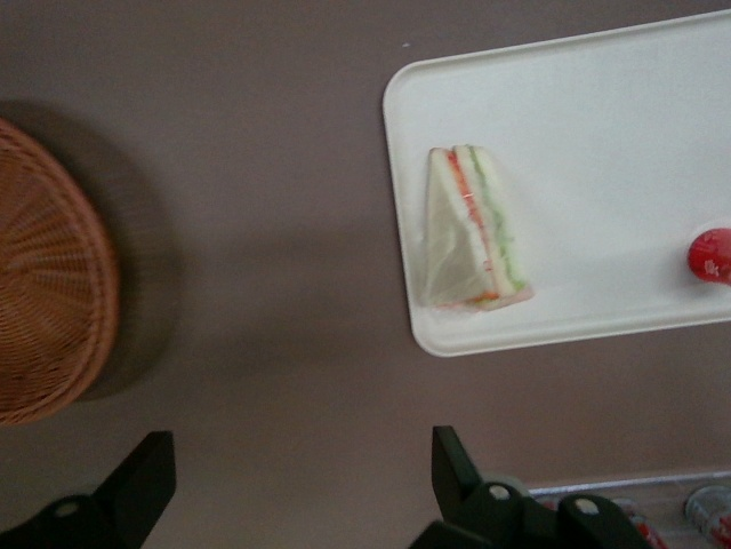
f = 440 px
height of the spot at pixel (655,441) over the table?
0.0 cm.

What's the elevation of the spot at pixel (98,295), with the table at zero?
6.1 cm.

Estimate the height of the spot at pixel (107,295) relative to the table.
6.0 cm.

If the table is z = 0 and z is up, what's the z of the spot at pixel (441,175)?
1.6 cm.

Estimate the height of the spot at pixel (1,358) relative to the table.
1.6 cm.

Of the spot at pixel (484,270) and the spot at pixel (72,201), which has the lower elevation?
The spot at pixel (72,201).

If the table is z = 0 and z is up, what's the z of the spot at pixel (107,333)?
6.0 cm.

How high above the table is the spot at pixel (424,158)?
0.0 cm.

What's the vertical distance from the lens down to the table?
41.2 cm.

